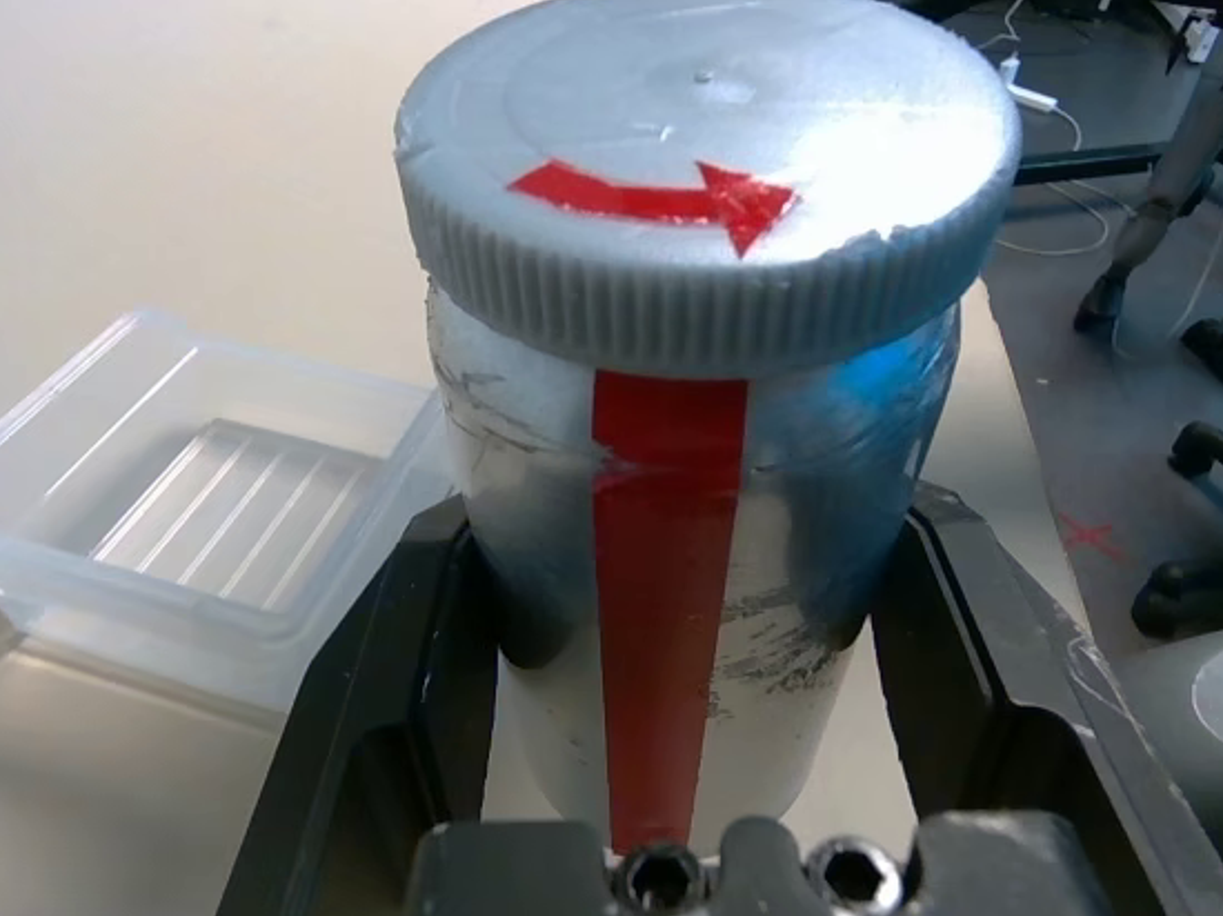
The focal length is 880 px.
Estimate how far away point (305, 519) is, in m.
0.25
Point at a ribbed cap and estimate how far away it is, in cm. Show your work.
Pixel: (685, 176)
Edge pixels: (401, 178), (1010, 178)
Size in the image = 1010 - 401 = 609 px
True size ≈ 4.8 cm
Depth = focal length × true size / size in the image = 880 × 4.8 / 609 = 6.9 cm
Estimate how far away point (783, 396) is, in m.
0.07
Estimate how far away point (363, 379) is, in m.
0.28
